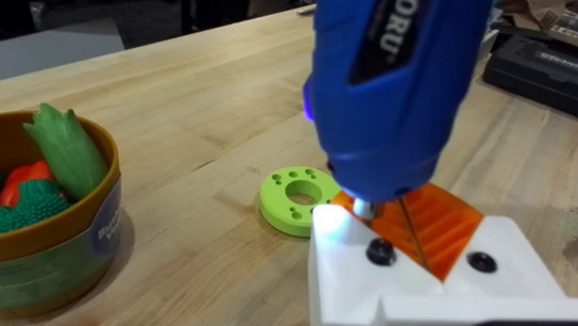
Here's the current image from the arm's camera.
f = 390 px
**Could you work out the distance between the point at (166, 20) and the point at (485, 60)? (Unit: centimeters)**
237.1 centimeters

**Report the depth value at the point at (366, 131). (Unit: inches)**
3.6 inches

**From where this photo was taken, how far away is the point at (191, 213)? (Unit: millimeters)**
371 millimeters

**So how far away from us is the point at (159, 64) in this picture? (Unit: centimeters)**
58.9 centimeters

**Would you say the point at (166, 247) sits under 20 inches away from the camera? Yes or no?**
Yes

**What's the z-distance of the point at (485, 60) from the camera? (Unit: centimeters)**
74.8 centimeters

